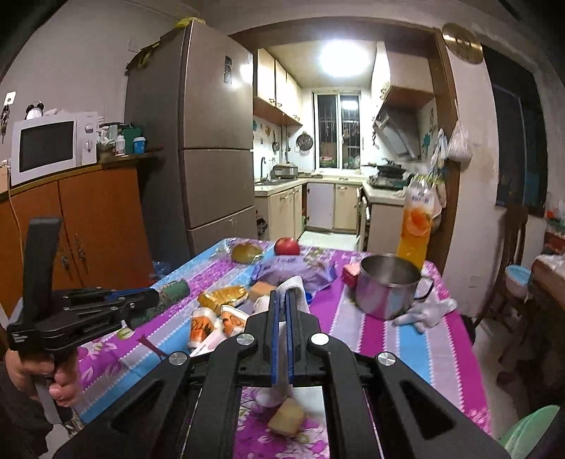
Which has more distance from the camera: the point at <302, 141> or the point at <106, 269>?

The point at <302, 141> is the more distant one.

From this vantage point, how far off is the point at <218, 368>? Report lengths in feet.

It's 0.2 feet away.

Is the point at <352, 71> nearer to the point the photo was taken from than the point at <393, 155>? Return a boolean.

True

